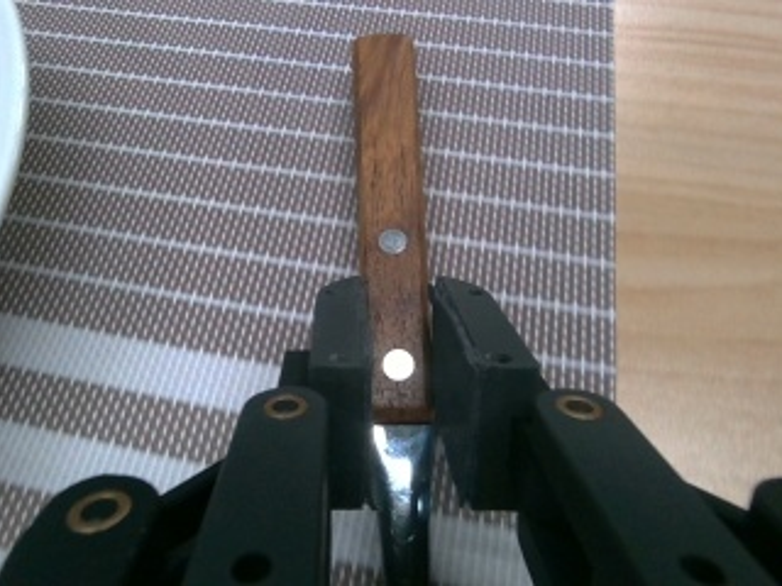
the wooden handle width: 0.012m
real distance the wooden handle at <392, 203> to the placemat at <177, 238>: 0.058m
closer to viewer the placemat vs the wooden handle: The wooden handle
